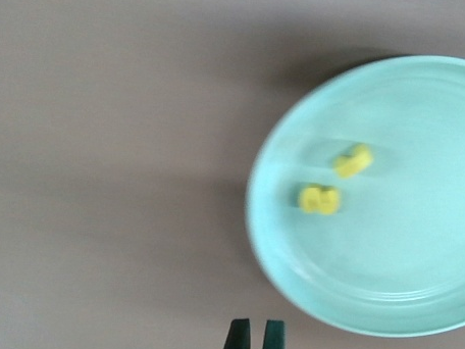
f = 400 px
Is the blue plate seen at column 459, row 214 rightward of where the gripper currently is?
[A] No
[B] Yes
B
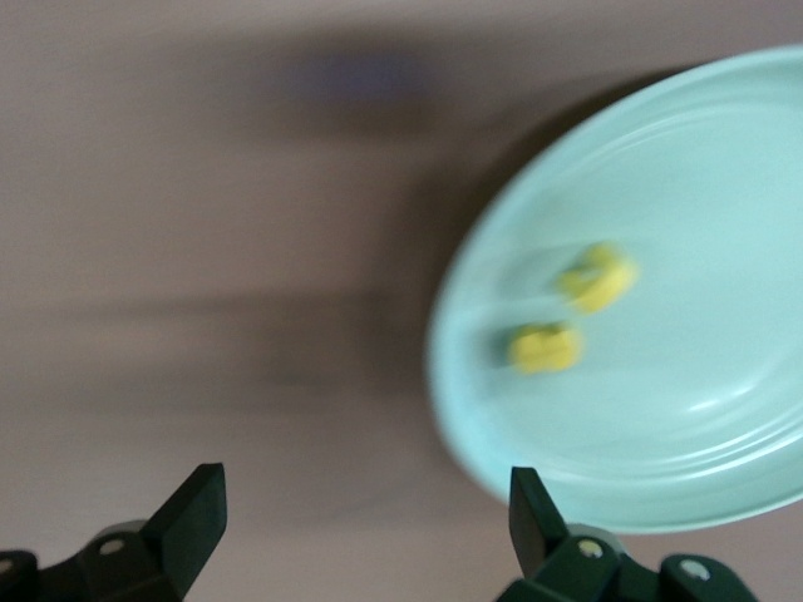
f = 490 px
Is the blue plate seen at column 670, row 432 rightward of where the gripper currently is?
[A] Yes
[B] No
A
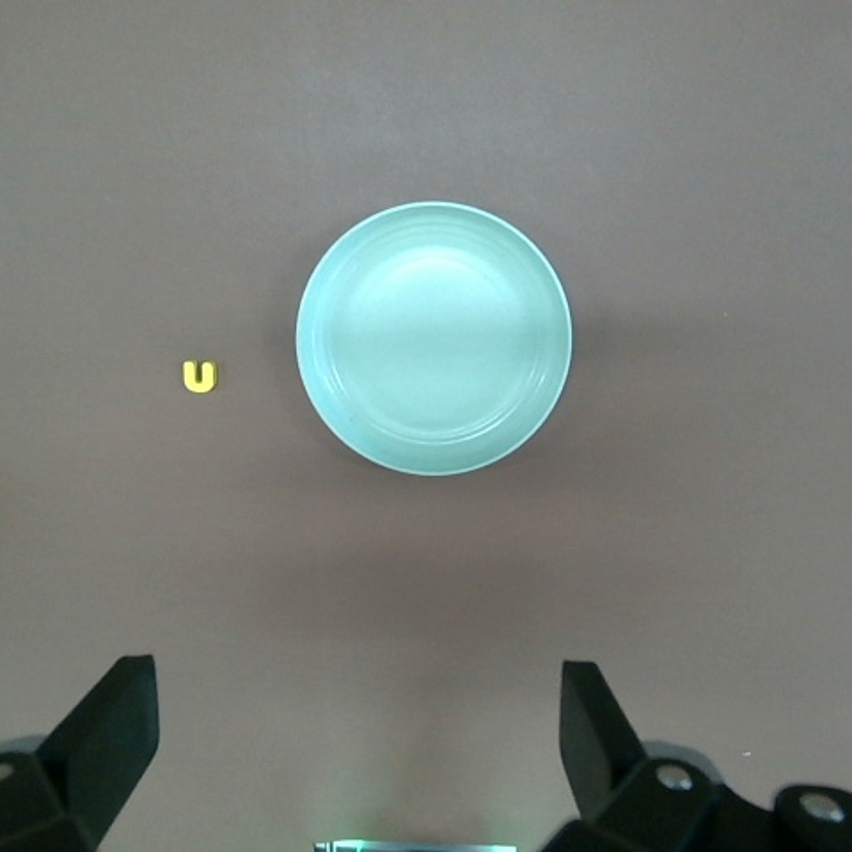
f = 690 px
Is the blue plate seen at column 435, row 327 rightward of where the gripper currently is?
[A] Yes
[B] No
A
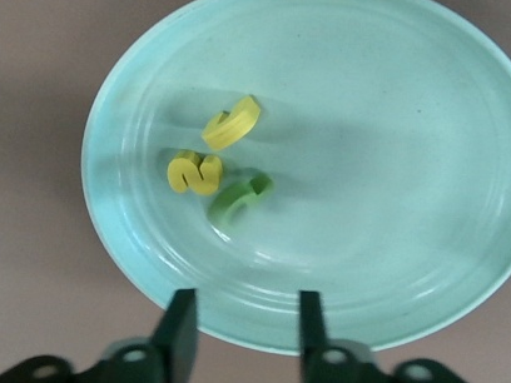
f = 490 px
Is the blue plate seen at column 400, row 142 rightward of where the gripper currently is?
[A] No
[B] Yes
B
